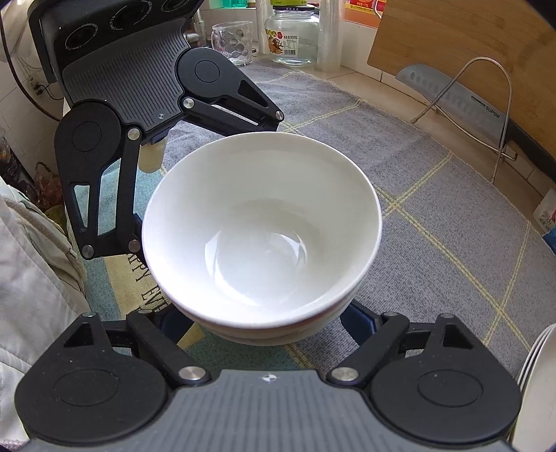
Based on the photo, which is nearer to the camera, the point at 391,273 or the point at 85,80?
the point at 85,80

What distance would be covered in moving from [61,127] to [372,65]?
0.413 metres

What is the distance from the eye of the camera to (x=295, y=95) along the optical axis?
345 millimetres

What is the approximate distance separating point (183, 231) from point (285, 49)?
18.68 inches

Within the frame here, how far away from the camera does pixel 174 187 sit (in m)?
0.120

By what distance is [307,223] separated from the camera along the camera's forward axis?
0.141 metres

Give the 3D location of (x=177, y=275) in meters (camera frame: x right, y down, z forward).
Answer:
(-0.038, 0.016, 0.104)

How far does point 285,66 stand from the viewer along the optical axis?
1.415ft

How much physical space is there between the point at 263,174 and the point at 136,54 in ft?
0.369

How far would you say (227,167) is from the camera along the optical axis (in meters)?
0.136

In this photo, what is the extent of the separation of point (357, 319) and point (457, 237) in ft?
0.577

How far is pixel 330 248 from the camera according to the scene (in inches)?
5.12

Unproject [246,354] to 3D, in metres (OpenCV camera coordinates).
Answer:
(-0.015, 0.077, 0.159)

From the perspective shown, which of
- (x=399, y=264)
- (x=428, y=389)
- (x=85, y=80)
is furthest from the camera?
(x=399, y=264)

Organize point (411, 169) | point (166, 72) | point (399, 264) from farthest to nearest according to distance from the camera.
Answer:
point (411, 169), point (399, 264), point (166, 72)

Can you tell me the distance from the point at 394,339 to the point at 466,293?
16.2 centimetres

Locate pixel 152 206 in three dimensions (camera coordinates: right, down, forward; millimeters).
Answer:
(-52, -14, 108)

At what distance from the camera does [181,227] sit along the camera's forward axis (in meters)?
0.121

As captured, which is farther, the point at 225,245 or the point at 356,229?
the point at 225,245

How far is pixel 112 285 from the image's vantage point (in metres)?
0.188

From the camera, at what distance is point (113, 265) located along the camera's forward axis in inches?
7.85

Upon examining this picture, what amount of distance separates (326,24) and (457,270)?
0.454 metres
